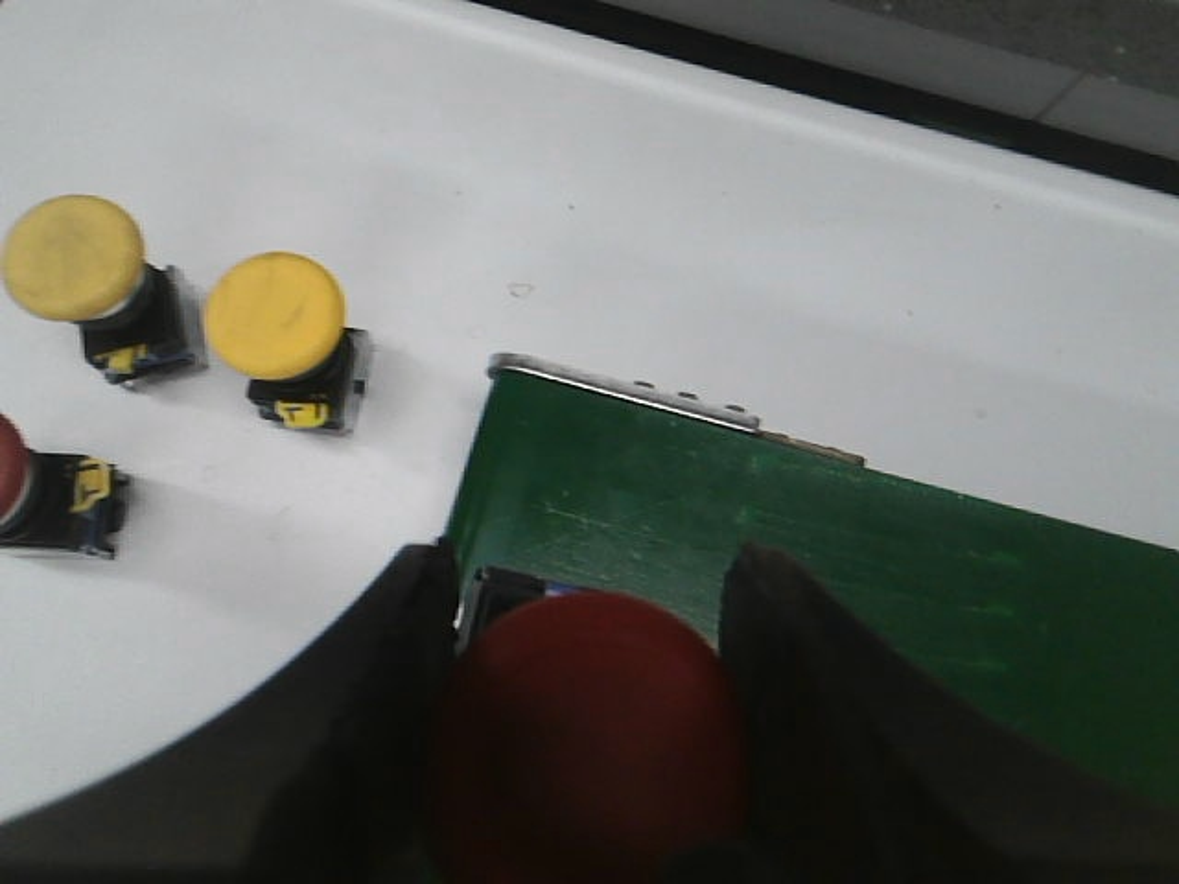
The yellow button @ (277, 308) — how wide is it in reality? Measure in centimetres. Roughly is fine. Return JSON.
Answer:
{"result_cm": 4}
